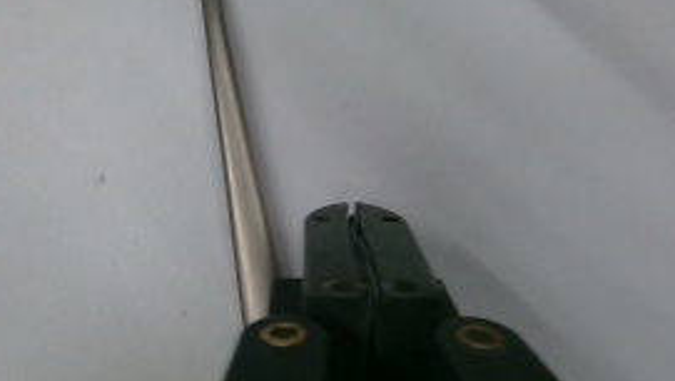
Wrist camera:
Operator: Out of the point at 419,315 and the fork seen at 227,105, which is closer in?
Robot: the point at 419,315
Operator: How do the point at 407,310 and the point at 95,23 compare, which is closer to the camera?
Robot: the point at 407,310
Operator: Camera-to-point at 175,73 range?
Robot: 134 mm
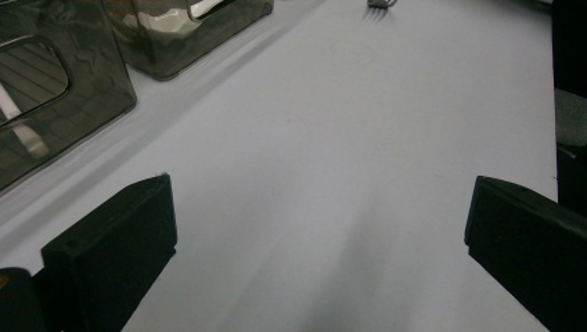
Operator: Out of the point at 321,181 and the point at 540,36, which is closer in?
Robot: the point at 321,181
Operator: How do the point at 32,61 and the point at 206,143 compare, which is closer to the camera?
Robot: the point at 32,61
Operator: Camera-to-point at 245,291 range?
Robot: 133 mm
